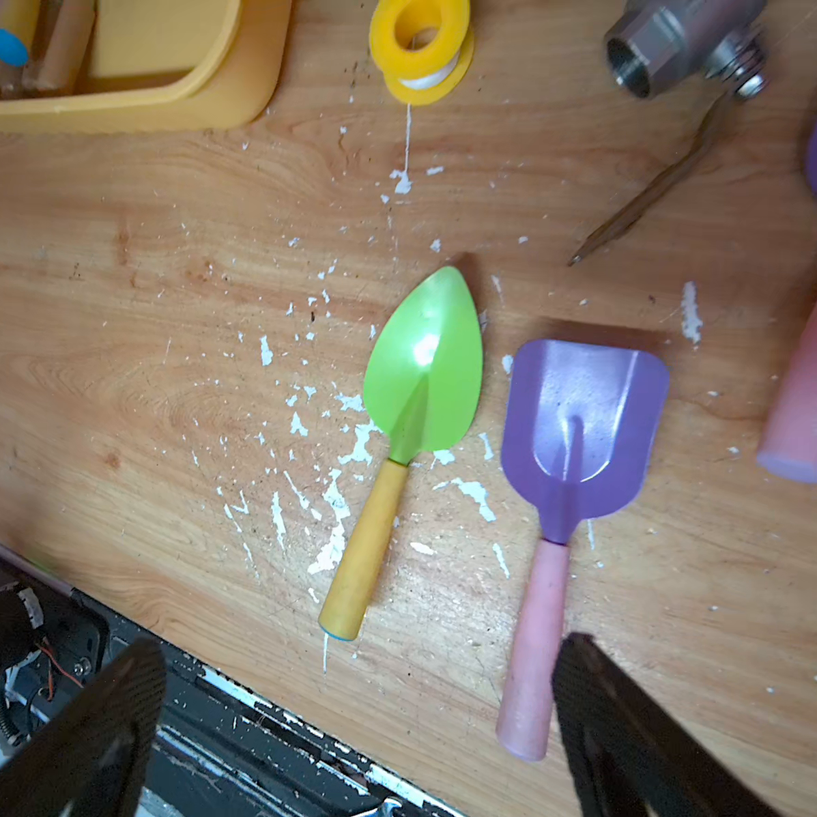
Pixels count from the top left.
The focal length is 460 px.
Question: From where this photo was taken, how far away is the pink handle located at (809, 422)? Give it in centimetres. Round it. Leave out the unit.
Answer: 19

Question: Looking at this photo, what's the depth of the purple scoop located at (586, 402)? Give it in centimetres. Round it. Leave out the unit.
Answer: 24

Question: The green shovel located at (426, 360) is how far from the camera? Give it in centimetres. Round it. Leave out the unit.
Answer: 28

